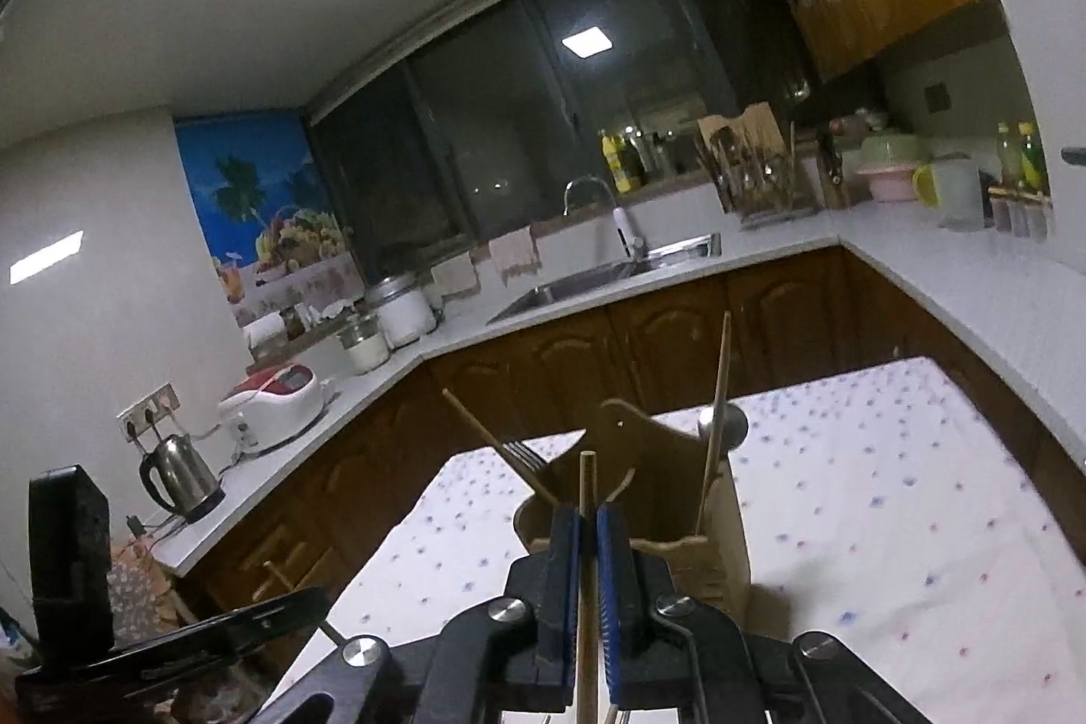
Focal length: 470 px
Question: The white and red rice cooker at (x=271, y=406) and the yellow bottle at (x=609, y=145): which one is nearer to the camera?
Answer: the white and red rice cooker

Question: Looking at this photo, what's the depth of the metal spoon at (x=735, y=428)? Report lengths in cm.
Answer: 30.5 cm

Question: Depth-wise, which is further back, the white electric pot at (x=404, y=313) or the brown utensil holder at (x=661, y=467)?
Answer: the white electric pot

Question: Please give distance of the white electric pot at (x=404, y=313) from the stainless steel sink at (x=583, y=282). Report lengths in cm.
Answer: 75.8 cm

